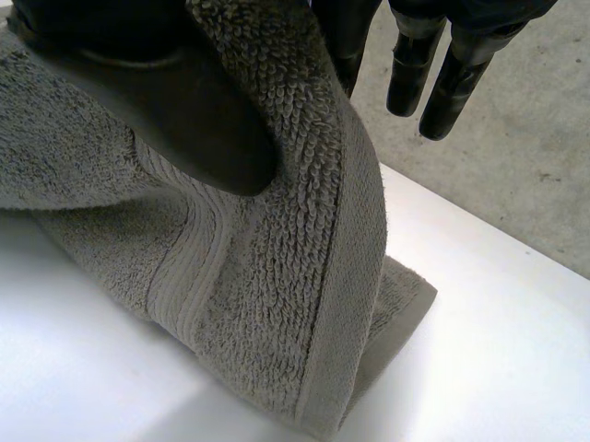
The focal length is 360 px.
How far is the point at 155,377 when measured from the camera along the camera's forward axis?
0.243 metres

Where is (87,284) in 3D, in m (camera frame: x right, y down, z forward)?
(-0.160, 0.052, 0.281)

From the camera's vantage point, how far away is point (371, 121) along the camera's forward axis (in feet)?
2.273

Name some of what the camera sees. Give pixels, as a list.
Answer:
- folded-over towel (259, 314)

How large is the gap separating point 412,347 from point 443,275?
0.462 feet

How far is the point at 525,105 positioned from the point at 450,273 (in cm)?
30.4

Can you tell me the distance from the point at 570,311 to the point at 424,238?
19.8 centimetres

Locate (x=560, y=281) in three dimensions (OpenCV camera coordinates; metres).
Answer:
(0.384, 0.091, 0.514)

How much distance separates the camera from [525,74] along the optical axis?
1.774 ft

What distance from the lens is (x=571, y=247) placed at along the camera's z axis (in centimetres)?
55.6

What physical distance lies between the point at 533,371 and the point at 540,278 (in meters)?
0.197

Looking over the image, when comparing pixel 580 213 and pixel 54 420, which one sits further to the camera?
pixel 580 213

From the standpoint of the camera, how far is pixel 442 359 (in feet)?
1.098

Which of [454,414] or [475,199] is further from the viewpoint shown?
[475,199]

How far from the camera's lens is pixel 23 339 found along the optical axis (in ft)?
0.783

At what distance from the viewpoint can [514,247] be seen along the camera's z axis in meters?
0.560

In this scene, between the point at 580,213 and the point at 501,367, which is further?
the point at 580,213

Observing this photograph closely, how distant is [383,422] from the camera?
269mm
